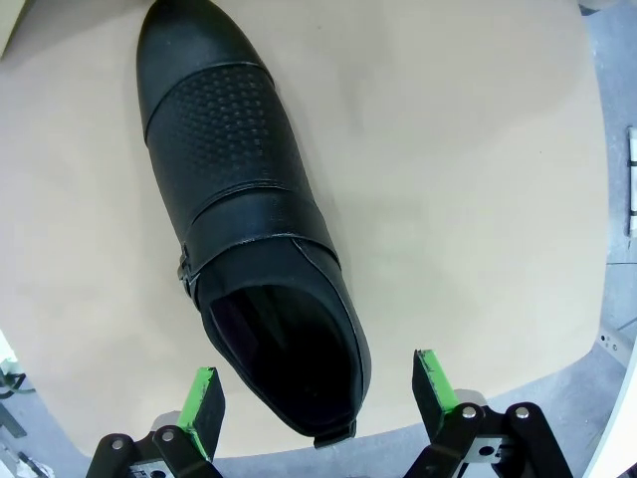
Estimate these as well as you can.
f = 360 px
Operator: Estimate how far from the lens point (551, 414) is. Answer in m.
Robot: Maybe 1.519 metres.
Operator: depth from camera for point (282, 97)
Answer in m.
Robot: Looks like 0.212 metres.
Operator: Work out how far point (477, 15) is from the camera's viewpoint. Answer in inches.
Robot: I'd say 7.6 inches.
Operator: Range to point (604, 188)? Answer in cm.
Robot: Point (604, 188) sits about 23.6 centimetres away.
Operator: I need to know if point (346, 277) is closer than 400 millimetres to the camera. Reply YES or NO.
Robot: YES
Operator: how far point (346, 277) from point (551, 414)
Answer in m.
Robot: Close to 1.978 metres.
